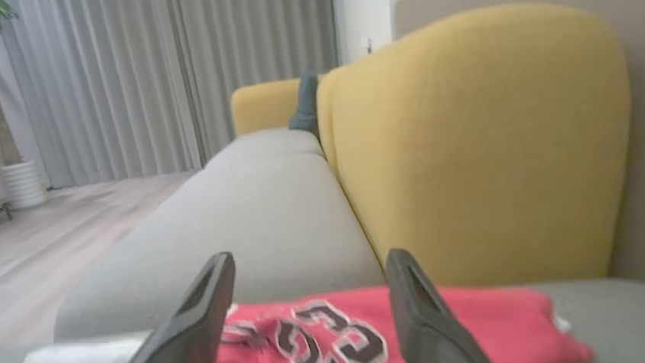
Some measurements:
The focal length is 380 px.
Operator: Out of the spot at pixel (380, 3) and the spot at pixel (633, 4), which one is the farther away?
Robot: spot at pixel (380, 3)
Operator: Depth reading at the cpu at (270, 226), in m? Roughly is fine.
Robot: no cpu in this image
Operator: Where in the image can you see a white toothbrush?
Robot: no white toothbrush in this image
